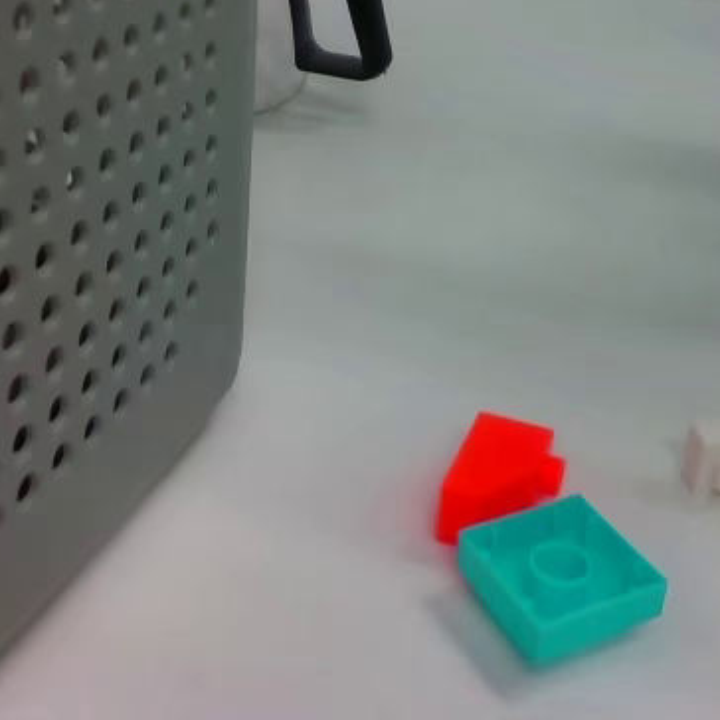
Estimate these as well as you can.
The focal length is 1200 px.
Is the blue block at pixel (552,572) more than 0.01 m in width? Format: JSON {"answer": true}
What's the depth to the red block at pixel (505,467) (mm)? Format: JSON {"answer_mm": 273}
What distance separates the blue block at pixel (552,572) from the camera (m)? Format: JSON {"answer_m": 0.248}
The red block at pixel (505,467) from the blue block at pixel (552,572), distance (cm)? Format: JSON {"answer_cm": 3.1}
